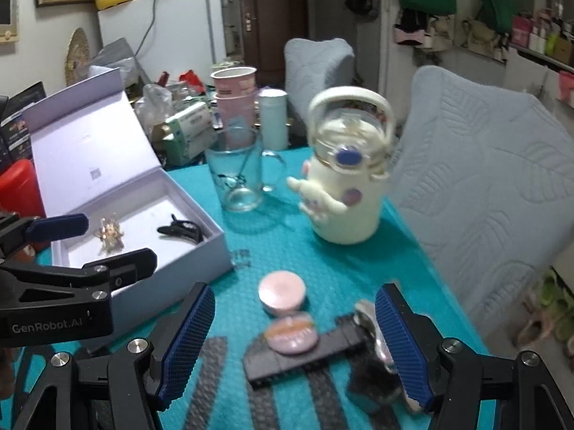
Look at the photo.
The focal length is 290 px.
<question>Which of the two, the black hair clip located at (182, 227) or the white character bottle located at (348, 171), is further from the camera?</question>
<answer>black hair clip</answer>
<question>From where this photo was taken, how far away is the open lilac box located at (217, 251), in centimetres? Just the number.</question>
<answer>32.7</answer>
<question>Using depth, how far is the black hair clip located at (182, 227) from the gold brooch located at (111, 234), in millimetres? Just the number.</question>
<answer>113</answer>
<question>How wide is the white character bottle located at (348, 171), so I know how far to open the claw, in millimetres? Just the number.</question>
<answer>92</answer>
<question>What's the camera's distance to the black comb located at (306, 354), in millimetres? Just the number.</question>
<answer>244</answer>
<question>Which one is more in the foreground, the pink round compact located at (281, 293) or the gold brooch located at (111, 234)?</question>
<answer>pink round compact</answer>
